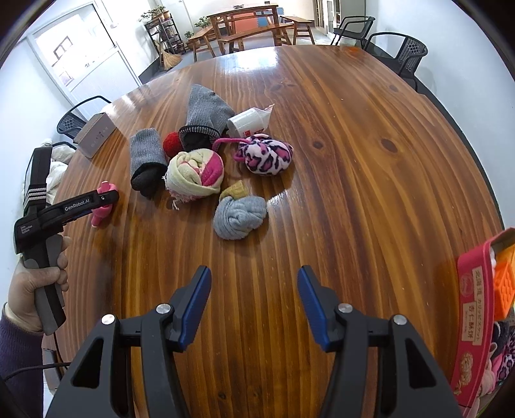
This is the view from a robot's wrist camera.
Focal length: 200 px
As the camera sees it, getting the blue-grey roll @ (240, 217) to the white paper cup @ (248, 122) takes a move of 0.5 cm right, 12.1 cm up and 5.1 cm forward.
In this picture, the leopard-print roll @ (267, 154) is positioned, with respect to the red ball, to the right.
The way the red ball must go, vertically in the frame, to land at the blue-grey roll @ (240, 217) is down.
